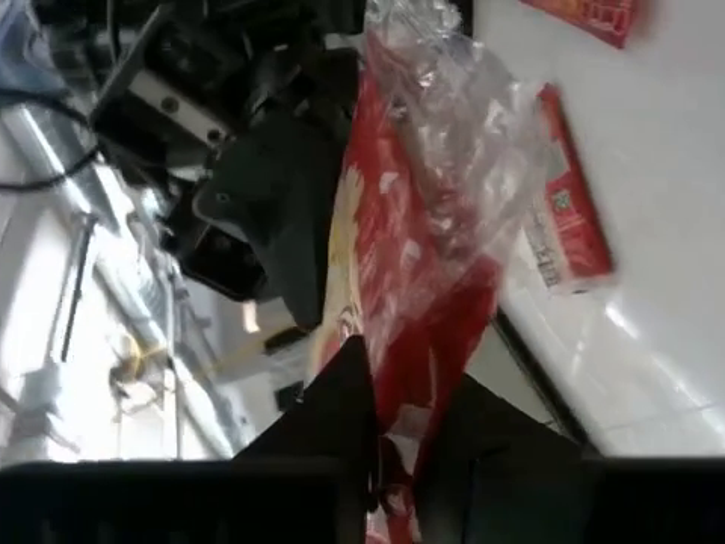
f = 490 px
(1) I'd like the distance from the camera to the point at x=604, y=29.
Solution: 12.2 in.
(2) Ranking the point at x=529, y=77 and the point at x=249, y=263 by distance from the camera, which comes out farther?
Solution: The point at x=529, y=77.
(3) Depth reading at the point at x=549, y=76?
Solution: 15.6 in.
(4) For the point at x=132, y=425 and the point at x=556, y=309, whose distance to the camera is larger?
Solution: The point at x=132, y=425.
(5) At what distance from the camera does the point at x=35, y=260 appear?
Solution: 126.6 in.
